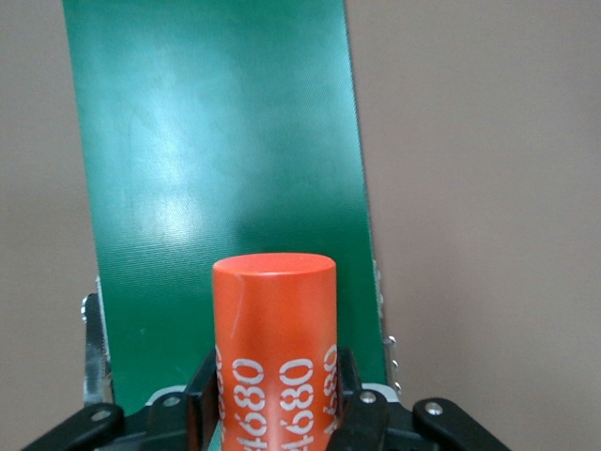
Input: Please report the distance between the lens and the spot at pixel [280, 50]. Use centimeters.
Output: about 19.8 cm
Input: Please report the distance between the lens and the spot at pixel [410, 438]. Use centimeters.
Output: about 10.4 cm
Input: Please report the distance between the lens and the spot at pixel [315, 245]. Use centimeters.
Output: about 19.9 cm
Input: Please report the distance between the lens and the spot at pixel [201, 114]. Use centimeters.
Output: about 19.6 cm
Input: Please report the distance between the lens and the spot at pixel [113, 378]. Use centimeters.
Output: about 19.4 cm
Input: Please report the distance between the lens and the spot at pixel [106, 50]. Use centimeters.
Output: about 19.3 cm
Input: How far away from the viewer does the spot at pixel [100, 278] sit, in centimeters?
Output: about 19.3 cm
